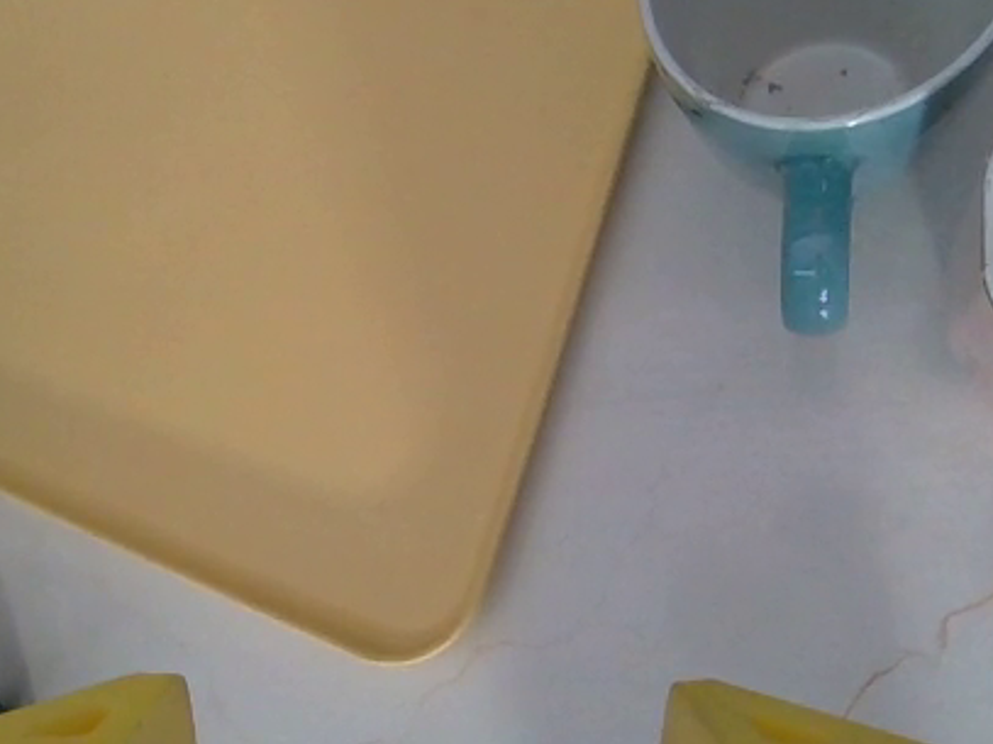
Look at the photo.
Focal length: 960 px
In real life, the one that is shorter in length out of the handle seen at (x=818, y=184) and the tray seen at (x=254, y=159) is the handle.
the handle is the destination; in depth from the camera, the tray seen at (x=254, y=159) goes closer
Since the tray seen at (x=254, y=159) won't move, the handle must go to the left in the image to meet it.
